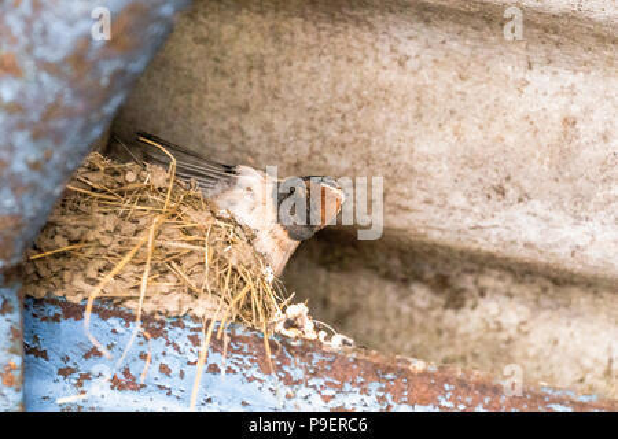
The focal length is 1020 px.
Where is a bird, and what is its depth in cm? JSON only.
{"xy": [253, 195], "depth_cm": 59.9}
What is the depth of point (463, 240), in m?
0.70
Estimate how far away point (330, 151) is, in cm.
68.3
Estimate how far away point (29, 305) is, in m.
0.51
